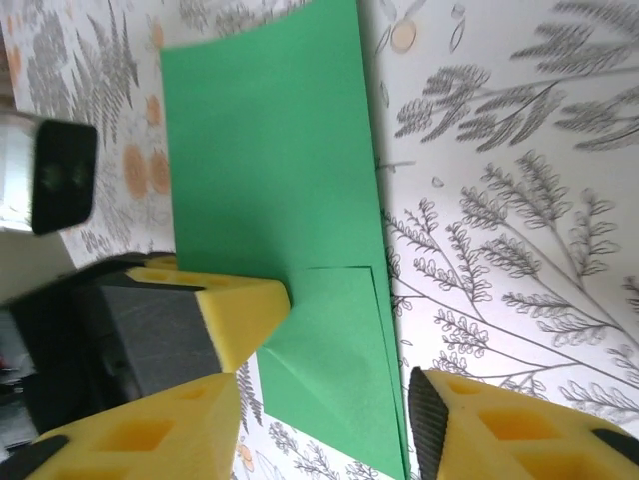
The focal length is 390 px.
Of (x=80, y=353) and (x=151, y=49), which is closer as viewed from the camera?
(x=80, y=353)

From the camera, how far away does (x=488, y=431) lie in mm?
63

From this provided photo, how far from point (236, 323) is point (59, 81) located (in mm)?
364

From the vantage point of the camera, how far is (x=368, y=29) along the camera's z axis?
0.13 m

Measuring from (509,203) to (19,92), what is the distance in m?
0.60

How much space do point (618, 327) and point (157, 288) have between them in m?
0.14

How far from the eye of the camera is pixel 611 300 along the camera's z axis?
0.327ft

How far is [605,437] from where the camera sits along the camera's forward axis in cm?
6.0

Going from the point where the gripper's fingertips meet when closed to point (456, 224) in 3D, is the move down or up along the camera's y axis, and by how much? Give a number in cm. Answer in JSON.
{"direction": "up", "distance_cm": 4.0}

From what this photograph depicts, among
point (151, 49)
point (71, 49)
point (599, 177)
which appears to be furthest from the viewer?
point (71, 49)

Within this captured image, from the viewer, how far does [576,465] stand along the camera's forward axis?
0.193 ft

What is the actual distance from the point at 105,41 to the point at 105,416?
303 mm

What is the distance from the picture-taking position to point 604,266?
99mm

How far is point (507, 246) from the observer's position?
0.378 ft

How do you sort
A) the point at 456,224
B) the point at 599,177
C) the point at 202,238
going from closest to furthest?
the point at 599,177 → the point at 456,224 → the point at 202,238

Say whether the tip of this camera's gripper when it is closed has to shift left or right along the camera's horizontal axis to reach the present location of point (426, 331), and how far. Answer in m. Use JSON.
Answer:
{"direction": "right", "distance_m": 0.036}

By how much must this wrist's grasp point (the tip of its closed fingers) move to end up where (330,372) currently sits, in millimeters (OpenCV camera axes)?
(3, 22, 76)

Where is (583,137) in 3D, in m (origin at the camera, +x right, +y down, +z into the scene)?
(0.066, -0.026, 0.098)

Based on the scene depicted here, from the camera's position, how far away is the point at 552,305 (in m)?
0.11

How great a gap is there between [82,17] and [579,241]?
372 millimetres

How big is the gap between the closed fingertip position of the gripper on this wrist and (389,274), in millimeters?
62

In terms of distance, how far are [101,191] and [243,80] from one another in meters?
0.24

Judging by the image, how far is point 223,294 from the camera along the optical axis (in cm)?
14.3

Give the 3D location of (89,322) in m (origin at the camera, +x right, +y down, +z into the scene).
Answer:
(-0.087, 0.031, 0.144)

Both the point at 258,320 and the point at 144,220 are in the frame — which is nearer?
the point at 258,320

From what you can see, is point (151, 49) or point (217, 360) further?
point (151, 49)

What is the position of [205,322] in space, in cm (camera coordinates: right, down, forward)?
(-4.2, 3.0, 13.9)
